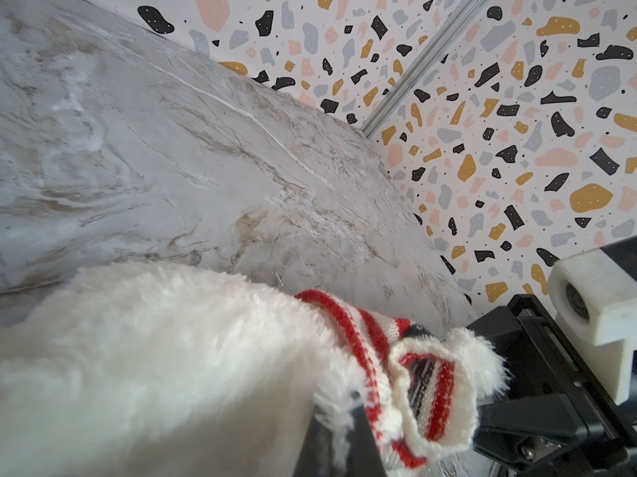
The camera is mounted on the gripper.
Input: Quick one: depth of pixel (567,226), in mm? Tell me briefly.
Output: The camera sees pixel (567,226) at a depth of 589 millimetres.
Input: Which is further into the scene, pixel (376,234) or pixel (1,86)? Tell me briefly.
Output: For pixel (376,234) versus pixel (1,86), the deeper object is pixel (376,234).
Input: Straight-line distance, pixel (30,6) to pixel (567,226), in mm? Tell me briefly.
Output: The Euclidean distance from pixel (30,6) to pixel (567,226) measures 905 millimetres.
